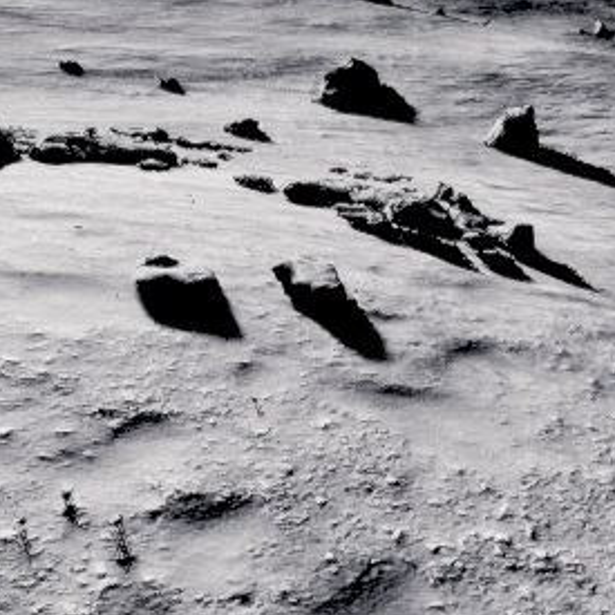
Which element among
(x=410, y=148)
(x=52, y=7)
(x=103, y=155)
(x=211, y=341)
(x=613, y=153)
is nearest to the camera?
(x=211, y=341)

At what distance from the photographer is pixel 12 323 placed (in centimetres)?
712

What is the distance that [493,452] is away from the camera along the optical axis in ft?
21.0

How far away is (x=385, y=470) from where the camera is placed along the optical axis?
5.89 meters

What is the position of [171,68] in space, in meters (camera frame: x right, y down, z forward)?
(-8.49, -15.17, 44.85)

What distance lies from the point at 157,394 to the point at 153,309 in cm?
172

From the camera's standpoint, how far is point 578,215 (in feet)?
67.5

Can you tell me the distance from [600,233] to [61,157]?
13.5 meters

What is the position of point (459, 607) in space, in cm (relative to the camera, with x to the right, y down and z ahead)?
(98, 179, 477)

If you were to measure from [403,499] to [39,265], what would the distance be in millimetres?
5088

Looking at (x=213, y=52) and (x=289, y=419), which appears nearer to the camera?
(x=289, y=419)

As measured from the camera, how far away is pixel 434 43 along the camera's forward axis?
5856 cm

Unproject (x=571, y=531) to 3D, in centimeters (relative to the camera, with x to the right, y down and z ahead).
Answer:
(202, 165, 561)

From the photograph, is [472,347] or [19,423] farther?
[472,347]

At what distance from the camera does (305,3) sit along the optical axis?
243 ft

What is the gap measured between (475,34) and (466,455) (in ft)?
220

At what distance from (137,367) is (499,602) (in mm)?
3536

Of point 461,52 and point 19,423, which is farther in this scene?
point 461,52

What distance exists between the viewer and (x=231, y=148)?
23588 millimetres

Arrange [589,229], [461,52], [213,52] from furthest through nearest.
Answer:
[461,52]
[213,52]
[589,229]

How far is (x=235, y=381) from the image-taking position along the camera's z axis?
6809mm

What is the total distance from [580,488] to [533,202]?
16.8 m

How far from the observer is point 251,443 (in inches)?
234
